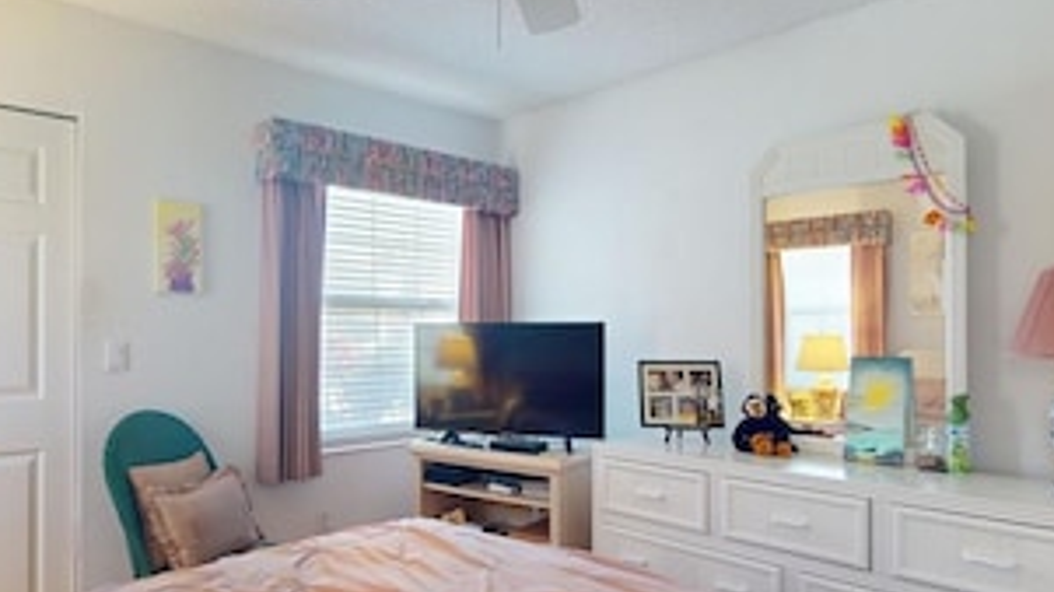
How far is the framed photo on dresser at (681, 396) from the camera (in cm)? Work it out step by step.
Opposite edges: (637, 396), (724, 396)
Real span ≈ 33.4 cm
Span in the image = 724 - 637 = 87 px
Focal length ≈ 830 px
Depth = focal length · real span / span in the image = 830 · 33.4 / 87 = 318.6 cm
